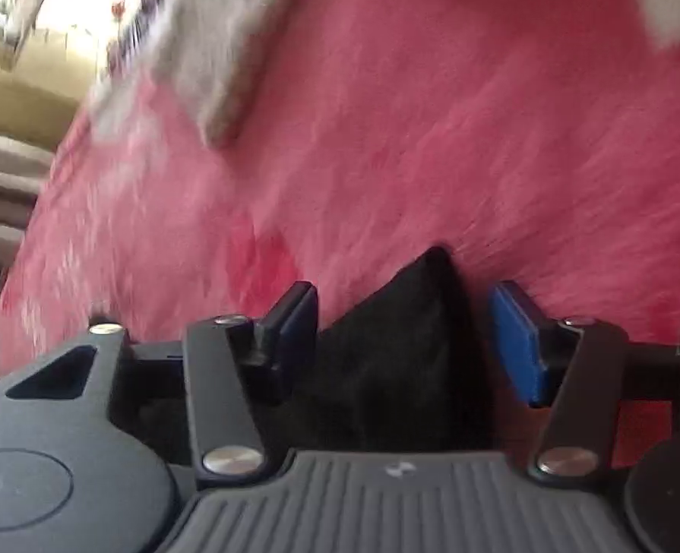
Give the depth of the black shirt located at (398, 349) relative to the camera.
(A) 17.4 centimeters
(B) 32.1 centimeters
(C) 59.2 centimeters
A
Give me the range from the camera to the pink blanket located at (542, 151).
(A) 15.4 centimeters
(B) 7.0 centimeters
A
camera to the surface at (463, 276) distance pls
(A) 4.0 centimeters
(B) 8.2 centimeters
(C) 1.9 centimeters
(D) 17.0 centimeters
D
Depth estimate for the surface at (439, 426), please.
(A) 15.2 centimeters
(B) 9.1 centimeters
A
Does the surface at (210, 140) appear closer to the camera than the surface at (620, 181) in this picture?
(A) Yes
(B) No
B
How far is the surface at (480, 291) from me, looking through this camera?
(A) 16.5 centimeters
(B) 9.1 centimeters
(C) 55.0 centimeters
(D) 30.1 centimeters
A
